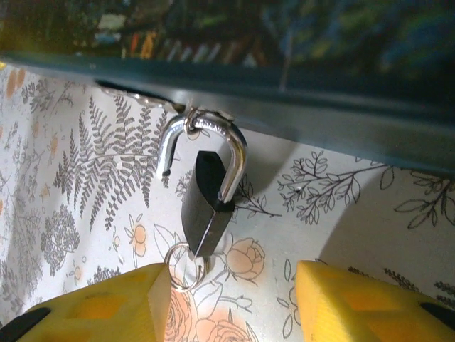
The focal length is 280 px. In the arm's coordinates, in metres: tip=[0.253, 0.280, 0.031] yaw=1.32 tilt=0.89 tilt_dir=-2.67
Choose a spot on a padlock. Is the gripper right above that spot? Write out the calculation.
Padlock: pixel (207, 209)
Going straight down, the gripper lands at: (262, 269)
Gap right in the image ≈ -0.009 m
Gap up in the image ≈ 0.023 m
Image right, in the arm's axes = (cos(yaw), sin(yaw)) = (cos(1.32), sin(1.32)) = (0.248, 0.969)
Image up, in the arm's axes = (-sin(yaw), cos(yaw)) = (-0.969, 0.248)
Move = gap right × image right + gap up × image up = -0.009 × (0.248, 0.969) + 0.023 × (-0.969, 0.248) = (-0.025, -0.003) m
Goal = tip + move = (0.253, 0.280) + (-0.025, -0.003) = (0.228, 0.277) m
Distance to move = √((-0.025)² + (-0.003)²) = 0.025 m
Lined up (within 0.02 m)? 0.025 ≥ 0.02, so no
